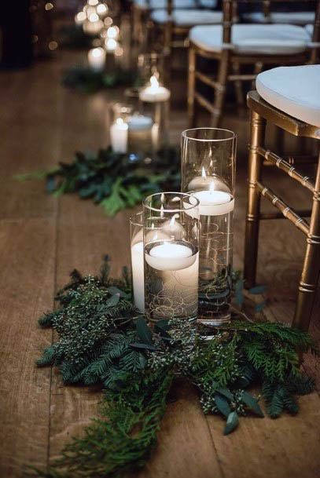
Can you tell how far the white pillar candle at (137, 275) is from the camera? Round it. 7ft
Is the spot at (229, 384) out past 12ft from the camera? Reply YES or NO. NO
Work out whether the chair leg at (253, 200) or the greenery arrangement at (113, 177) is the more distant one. The greenery arrangement
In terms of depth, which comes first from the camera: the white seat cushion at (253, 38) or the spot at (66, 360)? The spot at (66, 360)
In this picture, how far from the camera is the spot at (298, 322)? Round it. 7ft
